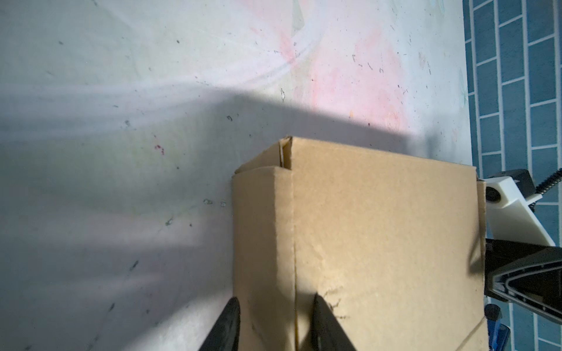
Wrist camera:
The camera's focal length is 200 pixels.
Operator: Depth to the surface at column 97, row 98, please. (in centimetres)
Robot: Approximately 8.5 centimetres.
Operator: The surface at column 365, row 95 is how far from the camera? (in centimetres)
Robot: Close to 21.1 centimetres.
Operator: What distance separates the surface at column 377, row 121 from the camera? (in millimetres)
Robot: I'd estimate 224 millimetres.
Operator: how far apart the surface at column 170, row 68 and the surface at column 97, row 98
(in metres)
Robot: Estimated: 0.035 metres.
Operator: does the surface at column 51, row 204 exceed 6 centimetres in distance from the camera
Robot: Yes
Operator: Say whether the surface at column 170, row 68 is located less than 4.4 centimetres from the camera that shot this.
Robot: No
